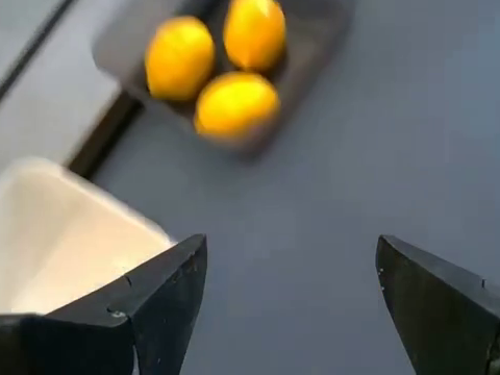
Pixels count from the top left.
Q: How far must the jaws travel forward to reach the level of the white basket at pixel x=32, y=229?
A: In the pointing direction, the distance still to close between the jaws and the white basket at pixel x=32, y=229 is 0.145 m.
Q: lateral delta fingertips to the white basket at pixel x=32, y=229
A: In the left-right direction, the white basket at pixel x=32, y=229 is displaced from the claw by 0.197 m left.
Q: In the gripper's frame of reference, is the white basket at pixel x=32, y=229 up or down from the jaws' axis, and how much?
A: The TCP, moving up or down in the tool frame to center on the white basket at pixel x=32, y=229, needs to go 0.065 m down.
